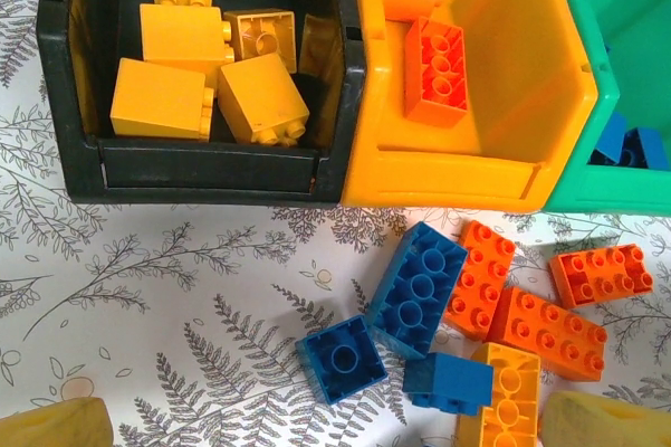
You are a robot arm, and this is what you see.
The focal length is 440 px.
If you covered the left half of this photo with your hand, would most of the red-orange lego at (530, 324) still be visible?
=> yes
Swiping the blue lego at (414, 291) away from the gripper: left or right, from the camera's view?
=> right
If paper is unrolled rightward across the image from beyond both, which of the red-orange lego at (530, 324) or the blue lego at (414, 291) vanishes under it first?
=> the blue lego
